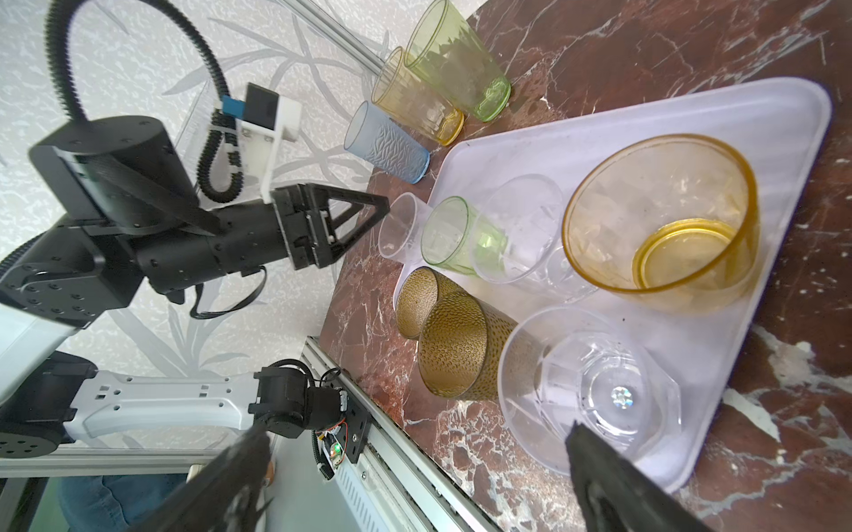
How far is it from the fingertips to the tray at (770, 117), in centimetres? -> 29.2
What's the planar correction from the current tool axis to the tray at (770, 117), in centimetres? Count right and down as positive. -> (23.2, -8.3)
